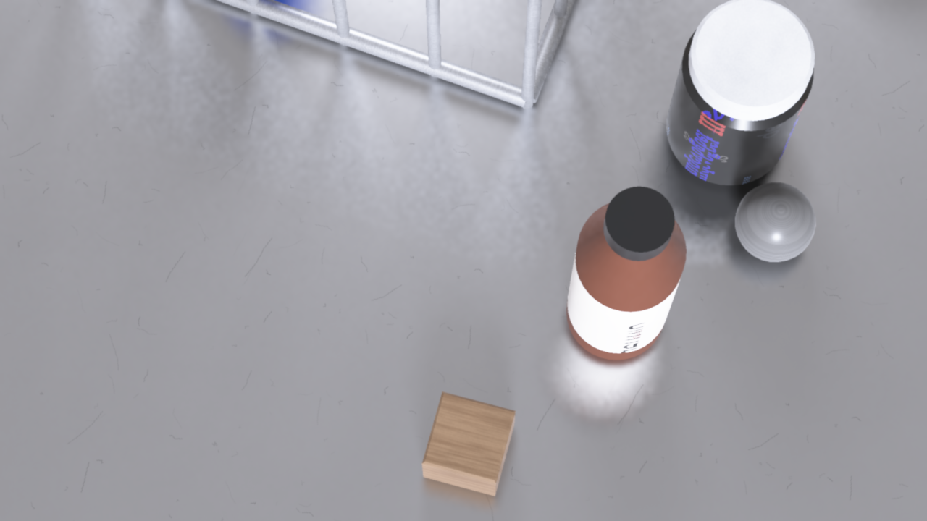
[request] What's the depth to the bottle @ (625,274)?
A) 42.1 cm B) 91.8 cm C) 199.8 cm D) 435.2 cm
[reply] B)
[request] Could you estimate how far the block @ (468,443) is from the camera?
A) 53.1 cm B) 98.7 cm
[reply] B)
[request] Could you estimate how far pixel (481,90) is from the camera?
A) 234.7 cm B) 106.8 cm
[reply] B)
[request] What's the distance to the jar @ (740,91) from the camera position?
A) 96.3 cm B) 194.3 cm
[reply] A)
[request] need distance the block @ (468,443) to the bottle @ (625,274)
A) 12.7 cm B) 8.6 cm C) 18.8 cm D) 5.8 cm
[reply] A)
